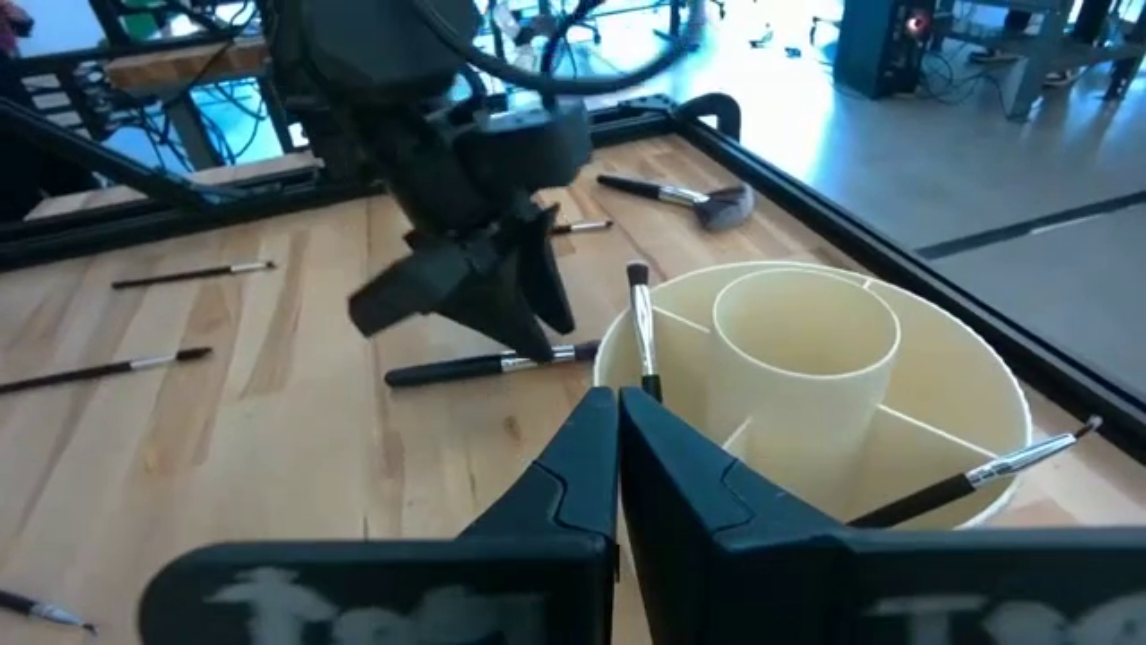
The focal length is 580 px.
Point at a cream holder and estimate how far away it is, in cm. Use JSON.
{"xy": [774, 341], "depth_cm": 22.8}
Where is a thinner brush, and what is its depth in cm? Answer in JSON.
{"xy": [960, 484], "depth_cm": 17.6}
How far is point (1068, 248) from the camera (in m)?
1.85
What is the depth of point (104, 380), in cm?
39.6
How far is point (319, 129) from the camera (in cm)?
56.5
